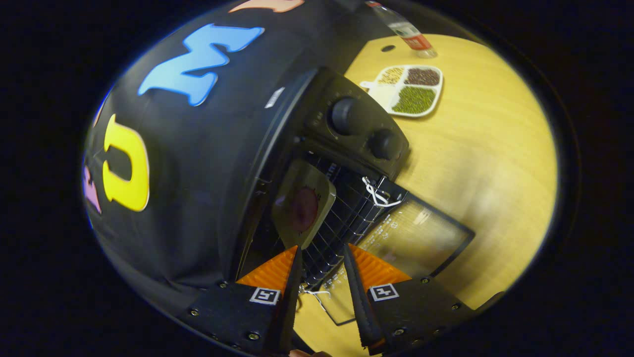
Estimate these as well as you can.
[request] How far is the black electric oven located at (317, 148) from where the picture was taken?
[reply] 133 mm, roughly.
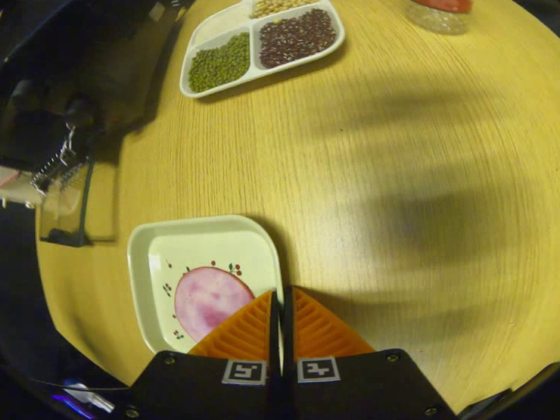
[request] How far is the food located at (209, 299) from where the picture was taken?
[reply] 166 mm, roughly.
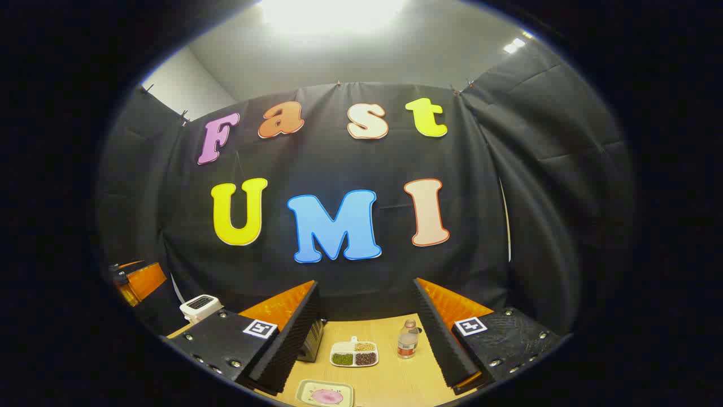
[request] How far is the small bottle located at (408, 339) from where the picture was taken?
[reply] 375 mm, roughly.
